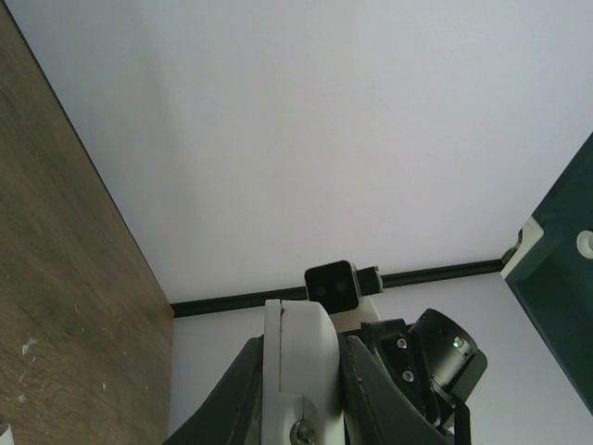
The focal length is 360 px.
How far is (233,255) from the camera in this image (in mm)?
829

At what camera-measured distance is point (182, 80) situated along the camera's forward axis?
0.51m

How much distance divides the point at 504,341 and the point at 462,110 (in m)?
0.62

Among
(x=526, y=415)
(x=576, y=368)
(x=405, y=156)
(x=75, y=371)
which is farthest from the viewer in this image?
(x=576, y=368)

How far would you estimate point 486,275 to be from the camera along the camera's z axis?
3.451 feet

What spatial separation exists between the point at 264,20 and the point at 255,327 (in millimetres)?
714

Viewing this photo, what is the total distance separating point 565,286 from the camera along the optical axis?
2.17 m

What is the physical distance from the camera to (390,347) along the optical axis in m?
0.24

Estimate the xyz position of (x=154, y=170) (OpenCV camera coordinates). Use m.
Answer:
(-0.247, -0.094, 0.611)

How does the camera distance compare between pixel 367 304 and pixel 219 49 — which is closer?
pixel 367 304

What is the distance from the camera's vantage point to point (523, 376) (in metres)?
0.86

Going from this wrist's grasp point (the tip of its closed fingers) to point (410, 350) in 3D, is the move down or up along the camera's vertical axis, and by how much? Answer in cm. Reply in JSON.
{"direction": "down", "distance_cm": 4.9}

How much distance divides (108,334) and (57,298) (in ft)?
0.46

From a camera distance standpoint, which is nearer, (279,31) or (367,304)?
(367,304)

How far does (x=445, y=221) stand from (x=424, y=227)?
52mm

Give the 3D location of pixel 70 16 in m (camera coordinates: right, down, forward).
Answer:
(-0.271, -0.247, 0.423)

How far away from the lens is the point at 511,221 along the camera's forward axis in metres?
0.94

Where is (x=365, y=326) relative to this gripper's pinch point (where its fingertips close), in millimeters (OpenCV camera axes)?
(38, 25, 119)

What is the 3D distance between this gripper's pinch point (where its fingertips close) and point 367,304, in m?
0.21

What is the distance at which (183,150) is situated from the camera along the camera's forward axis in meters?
0.59

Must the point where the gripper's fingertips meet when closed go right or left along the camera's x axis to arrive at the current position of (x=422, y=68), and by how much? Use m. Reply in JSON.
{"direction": "right", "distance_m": 0.189}

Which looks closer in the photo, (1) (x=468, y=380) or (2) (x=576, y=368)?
(1) (x=468, y=380)

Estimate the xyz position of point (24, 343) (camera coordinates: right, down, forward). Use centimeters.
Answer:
(-26.3, 11.2, 34.2)

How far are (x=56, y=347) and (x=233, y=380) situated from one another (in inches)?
16.65

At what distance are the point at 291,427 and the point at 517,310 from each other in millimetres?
1101

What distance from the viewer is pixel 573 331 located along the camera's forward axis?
2.14 metres

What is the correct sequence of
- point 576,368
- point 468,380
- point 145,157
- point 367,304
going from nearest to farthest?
point 367,304 < point 468,380 < point 145,157 < point 576,368
